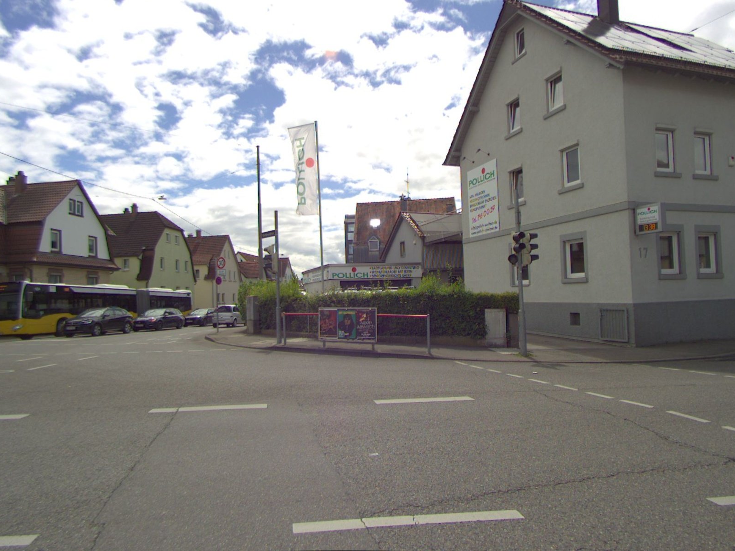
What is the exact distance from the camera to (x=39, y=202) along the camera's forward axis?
31.2 meters

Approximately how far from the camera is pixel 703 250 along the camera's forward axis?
15538 millimetres

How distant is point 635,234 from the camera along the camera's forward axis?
46.9ft

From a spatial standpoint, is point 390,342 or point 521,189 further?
point 521,189

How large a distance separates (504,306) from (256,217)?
62.1 feet

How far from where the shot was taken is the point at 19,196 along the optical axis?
32149 millimetres

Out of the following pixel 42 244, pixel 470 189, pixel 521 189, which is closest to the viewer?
pixel 521 189

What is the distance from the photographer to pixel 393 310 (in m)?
14.1

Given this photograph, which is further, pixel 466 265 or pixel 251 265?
pixel 251 265

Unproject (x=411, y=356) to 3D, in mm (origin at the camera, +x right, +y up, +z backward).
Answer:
(1106, -1957, -11410)

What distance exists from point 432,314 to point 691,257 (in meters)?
8.68

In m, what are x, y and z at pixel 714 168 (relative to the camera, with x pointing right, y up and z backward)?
(11.48, 3.41, -15.61)

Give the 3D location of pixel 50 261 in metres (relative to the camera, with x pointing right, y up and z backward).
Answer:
(-22.42, 0.91, -30.98)

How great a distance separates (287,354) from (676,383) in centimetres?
834

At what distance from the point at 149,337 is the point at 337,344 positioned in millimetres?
10618

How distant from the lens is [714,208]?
15530 mm

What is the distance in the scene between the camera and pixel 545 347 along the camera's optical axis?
13.0 metres

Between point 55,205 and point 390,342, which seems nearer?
point 390,342

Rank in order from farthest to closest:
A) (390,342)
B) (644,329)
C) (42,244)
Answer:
(42,244)
(644,329)
(390,342)

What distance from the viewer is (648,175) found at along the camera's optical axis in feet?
47.8

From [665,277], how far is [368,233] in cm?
3836

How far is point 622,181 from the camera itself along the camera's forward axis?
558 inches

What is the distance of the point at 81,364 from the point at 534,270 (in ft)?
50.1
